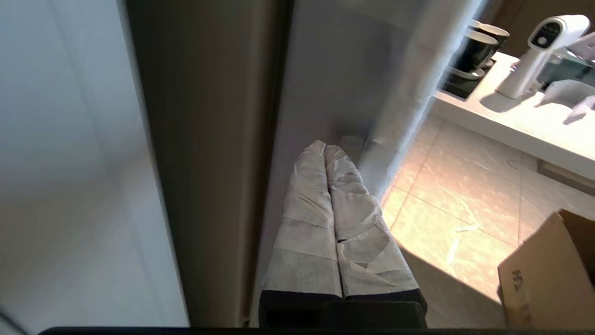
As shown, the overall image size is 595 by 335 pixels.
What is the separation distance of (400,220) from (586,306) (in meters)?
0.70

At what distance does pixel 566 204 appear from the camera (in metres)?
1.67

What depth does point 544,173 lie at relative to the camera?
6.069ft

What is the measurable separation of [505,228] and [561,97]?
0.97 meters

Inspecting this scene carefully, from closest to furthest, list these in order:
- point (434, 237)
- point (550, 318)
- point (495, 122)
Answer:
point (495, 122) < point (550, 318) < point (434, 237)

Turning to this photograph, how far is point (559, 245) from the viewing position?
40.77 inches

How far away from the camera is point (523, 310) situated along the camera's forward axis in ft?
3.67

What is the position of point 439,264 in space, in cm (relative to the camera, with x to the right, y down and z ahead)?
(63.0, 40.8, 130.5)

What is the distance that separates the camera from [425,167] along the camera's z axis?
5.873ft

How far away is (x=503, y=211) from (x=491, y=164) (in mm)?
402

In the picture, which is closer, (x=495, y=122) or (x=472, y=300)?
(x=495, y=122)

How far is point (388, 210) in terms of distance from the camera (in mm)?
1516

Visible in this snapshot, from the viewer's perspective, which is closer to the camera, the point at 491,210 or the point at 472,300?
the point at 472,300

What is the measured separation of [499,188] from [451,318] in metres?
0.93

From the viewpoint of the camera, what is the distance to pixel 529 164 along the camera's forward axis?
1.91m

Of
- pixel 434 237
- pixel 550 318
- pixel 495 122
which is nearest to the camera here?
pixel 495 122

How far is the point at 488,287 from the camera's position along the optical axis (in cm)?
124.4

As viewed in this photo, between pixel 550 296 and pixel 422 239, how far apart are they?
480 mm

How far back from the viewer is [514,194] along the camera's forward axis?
1683 millimetres

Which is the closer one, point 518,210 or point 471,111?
point 471,111

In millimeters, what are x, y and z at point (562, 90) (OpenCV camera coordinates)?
(652, -189, 730)

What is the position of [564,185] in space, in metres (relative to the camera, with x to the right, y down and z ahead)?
(1.613, 0.097, 1.787)

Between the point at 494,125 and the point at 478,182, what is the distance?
127.5 centimetres
